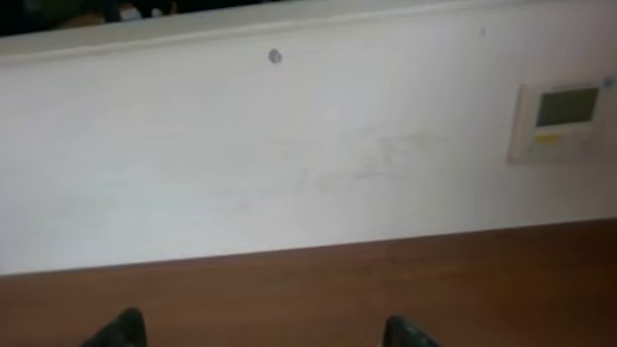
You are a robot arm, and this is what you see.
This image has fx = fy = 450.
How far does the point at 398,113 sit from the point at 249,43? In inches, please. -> 9.3 inches
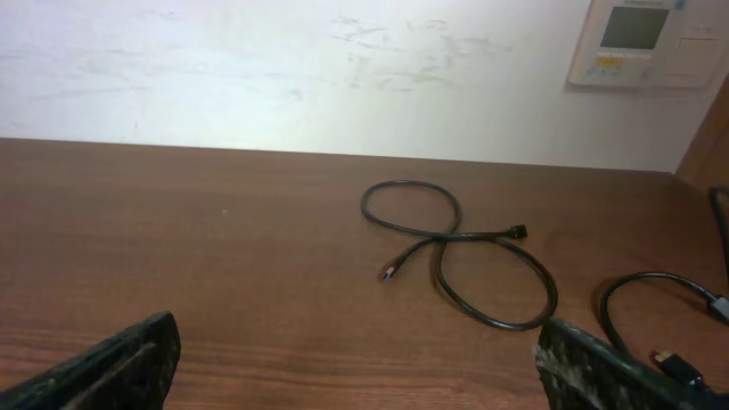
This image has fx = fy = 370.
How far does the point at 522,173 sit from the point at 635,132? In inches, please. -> 8.0 inches
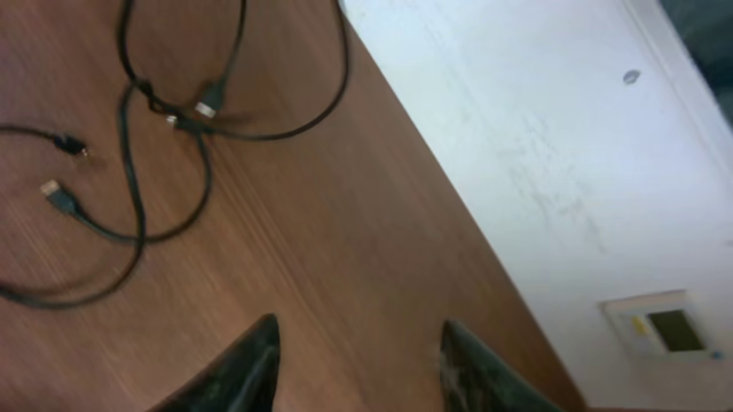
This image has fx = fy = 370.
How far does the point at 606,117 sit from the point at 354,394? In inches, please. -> 20.6 inches
